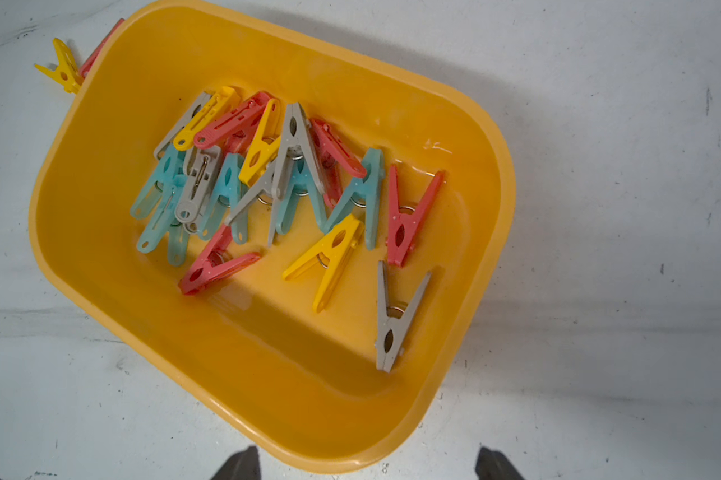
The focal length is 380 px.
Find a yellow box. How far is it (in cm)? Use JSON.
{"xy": [278, 363], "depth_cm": 22.5}
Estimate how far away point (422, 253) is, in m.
0.218
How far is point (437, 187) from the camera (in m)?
0.215
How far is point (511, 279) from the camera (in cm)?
20.7
